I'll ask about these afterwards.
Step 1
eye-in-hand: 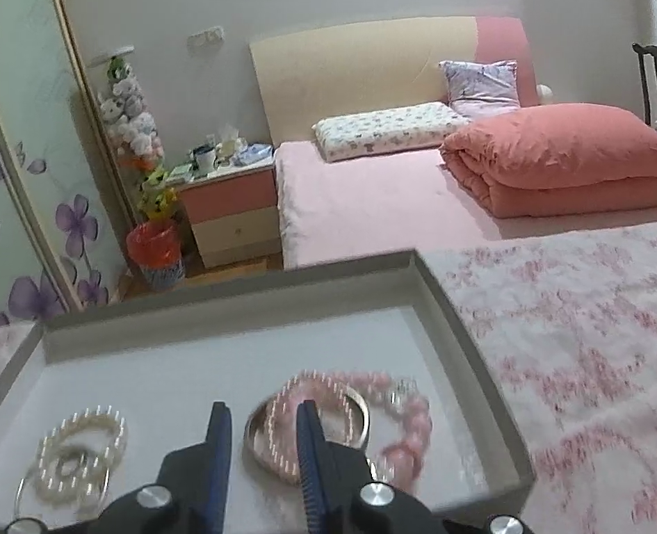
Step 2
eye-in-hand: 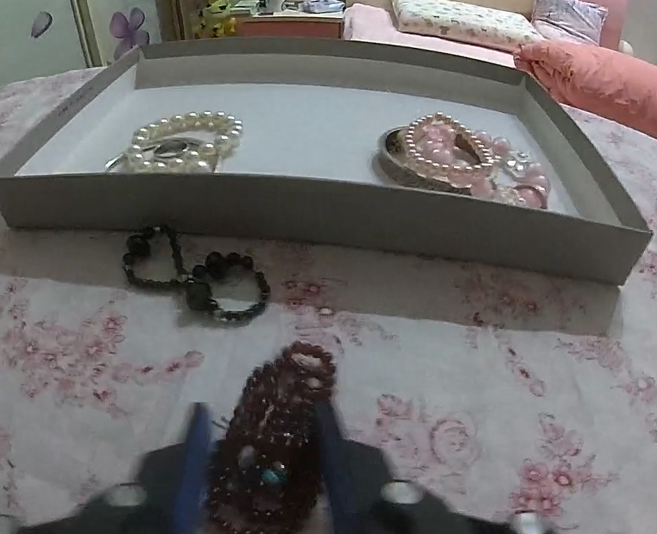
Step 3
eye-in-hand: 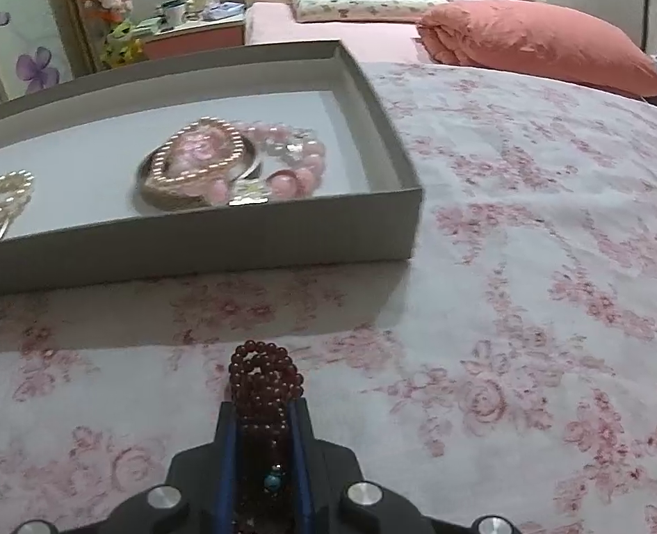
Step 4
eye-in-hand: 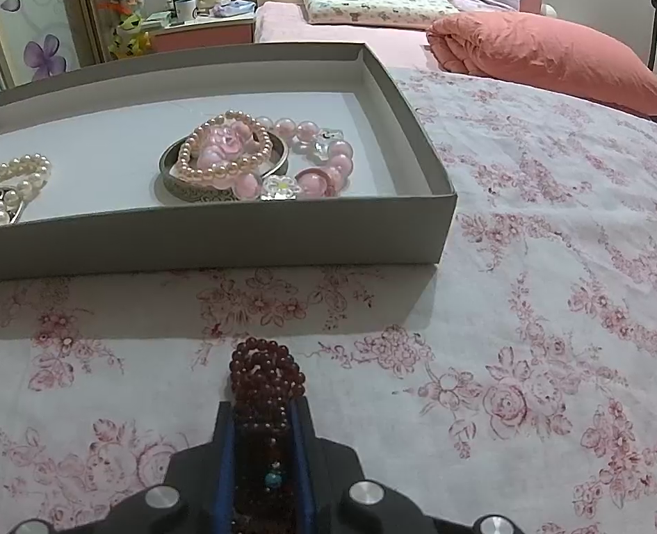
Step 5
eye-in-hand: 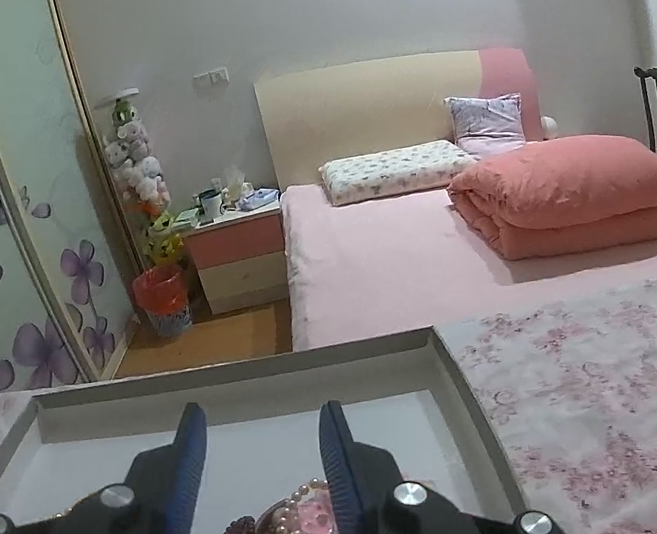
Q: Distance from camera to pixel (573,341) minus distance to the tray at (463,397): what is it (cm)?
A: ~6.0 centimetres
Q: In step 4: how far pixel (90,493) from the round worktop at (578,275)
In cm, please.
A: ~21.8 centimetres
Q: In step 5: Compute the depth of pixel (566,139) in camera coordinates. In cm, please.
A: ~120.6 centimetres
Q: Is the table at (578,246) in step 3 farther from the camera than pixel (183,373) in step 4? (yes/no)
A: yes
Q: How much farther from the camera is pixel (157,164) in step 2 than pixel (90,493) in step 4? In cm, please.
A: 10.7 centimetres
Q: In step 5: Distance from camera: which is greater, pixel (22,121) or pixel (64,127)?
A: pixel (64,127)
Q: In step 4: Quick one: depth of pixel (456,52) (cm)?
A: ~116.9 centimetres
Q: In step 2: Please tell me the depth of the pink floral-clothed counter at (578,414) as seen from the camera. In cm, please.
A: ~13.2 centimetres
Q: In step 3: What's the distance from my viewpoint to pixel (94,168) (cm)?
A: ~23.6 centimetres
